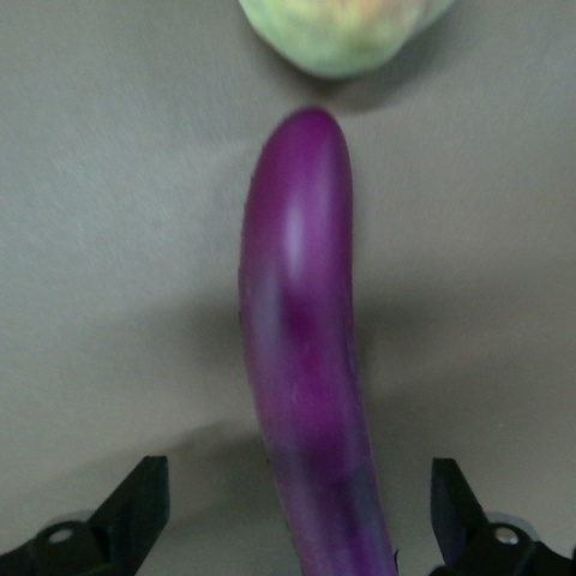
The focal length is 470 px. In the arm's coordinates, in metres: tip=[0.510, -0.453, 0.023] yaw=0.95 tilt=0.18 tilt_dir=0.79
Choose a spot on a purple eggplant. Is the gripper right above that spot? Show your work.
Purple eggplant: pixel (295, 281)
Where the gripper would land: (300, 467)
Error right in the picture: about 0.000 m
Error up in the picture: about 0.067 m
Picture right, in the arm's axes = (cos(yaw), sin(yaw)) = (cos(0.95), sin(0.95)) = (0.582, 0.813)
Picture up, in the arm's axes = (-sin(yaw), cos(yaw)) = (-0.813, 0.582)
Move = error right * picture right + error up * picture up = 0.000 * (0.582, 0.813) + 0.067 * (-0.813, 0.582) = (-0.054, 0.039) m
Goal = tip + move = (0.510, -0.453) + (-0.054, 0.039) = (0.456, -0.414) m
Distance to move = sqrt((-0.054)^2 + 0.039^2) = 0.067 m
Lined up (within 0.02 m)? 0.067 >= 0.02, so no
